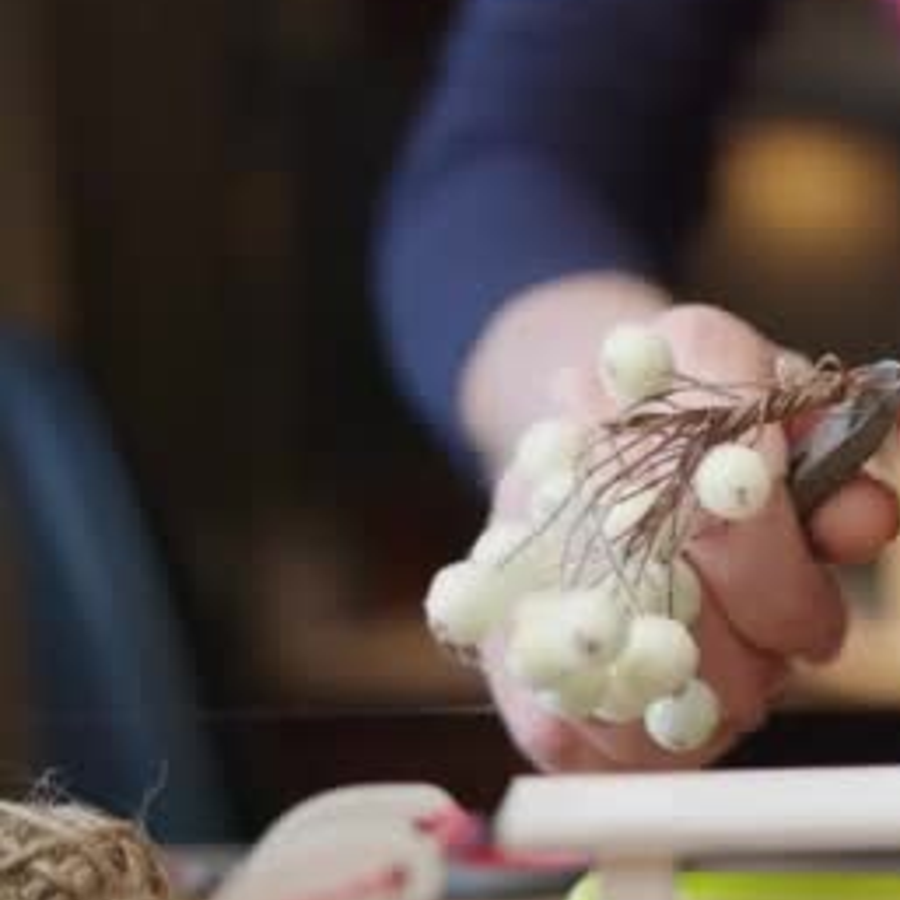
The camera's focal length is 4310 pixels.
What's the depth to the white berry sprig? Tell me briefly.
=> Estimated at 30.0 inches.
